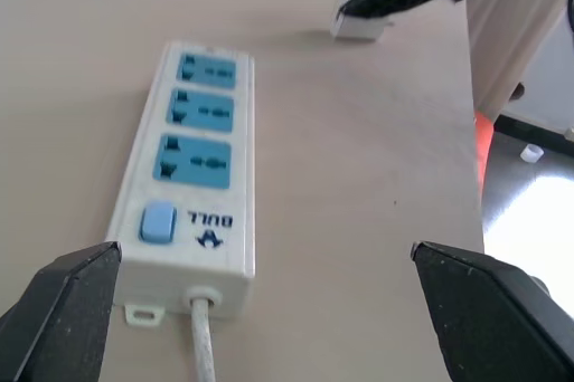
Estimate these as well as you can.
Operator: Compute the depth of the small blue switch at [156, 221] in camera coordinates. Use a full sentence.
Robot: The small blue switch at [156, 221] sits 164 mm from the camera.
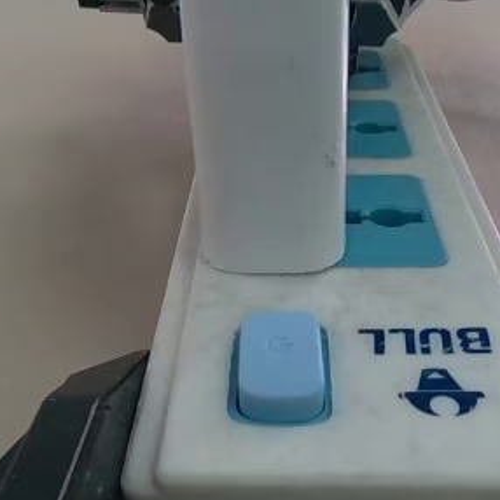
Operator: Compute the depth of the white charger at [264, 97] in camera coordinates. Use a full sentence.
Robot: The white charger at [264, 97] sits 92 mm from the camera.
